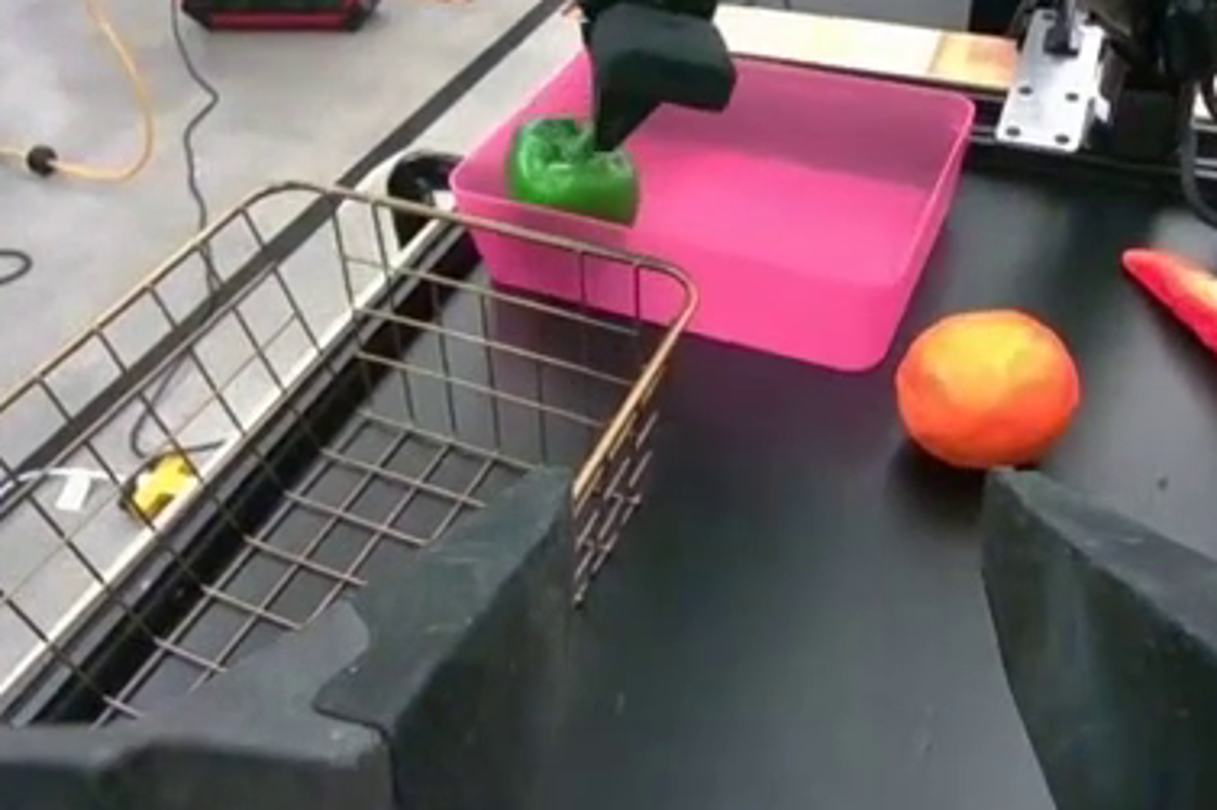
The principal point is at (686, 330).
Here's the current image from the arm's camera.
**The camera defines the axes x right, y down, z forward. What's the position of the green pepper relative to it in centimetres?**
(-6.5, -8.2, 56.2)

